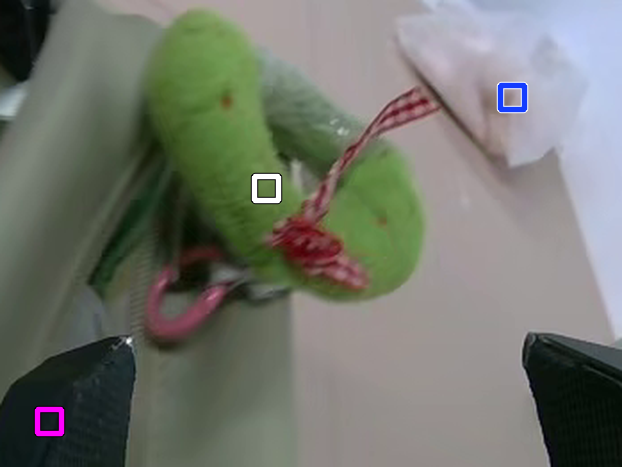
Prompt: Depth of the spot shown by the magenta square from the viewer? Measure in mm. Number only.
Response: 70

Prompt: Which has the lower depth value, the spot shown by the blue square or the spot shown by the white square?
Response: spot shown by the white square

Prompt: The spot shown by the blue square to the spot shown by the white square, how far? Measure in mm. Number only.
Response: 609

